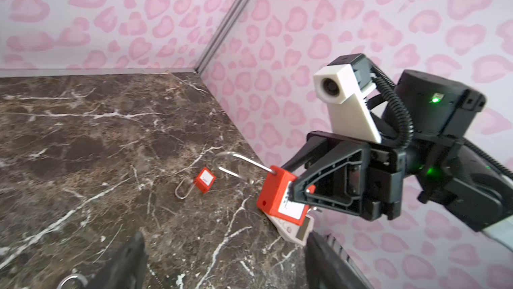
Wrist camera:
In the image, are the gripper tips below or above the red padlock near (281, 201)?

below

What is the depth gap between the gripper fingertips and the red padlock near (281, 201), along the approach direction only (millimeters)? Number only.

84

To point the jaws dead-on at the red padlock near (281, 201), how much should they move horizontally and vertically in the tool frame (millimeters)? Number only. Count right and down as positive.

53, 65

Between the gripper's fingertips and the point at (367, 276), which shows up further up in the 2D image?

the gripper's fingertips

